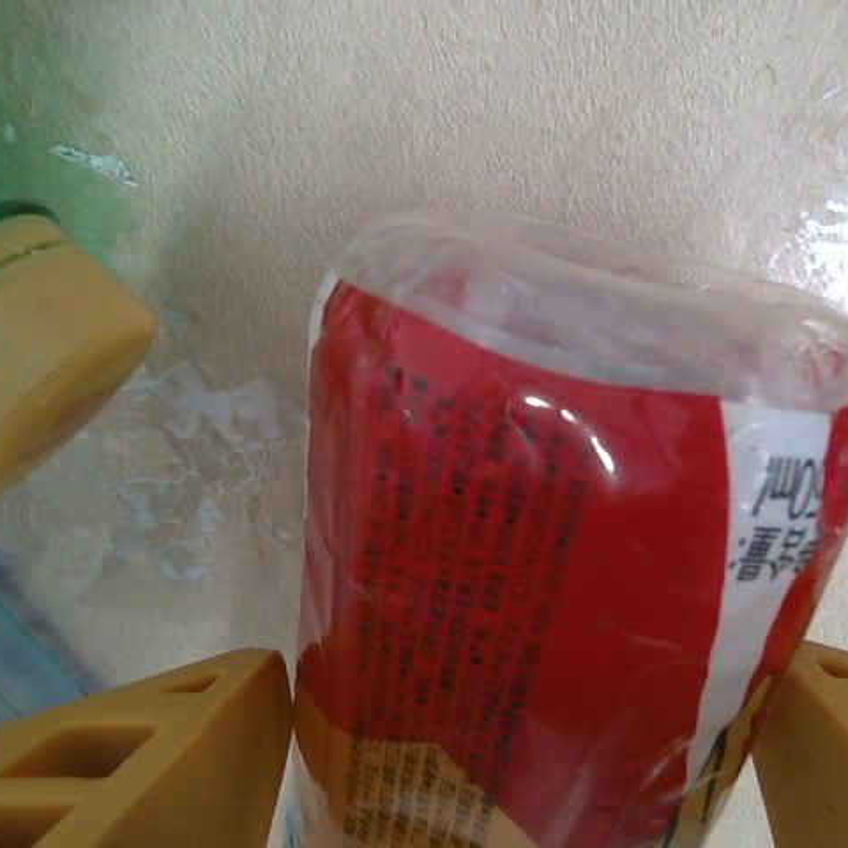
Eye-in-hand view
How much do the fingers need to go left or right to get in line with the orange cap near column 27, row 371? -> 5 cm left
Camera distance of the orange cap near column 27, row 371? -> 7 cm
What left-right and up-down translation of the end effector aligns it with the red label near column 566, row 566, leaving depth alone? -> 0 cm right and 3 cm up
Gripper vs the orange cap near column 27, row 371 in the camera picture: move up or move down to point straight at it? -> Up
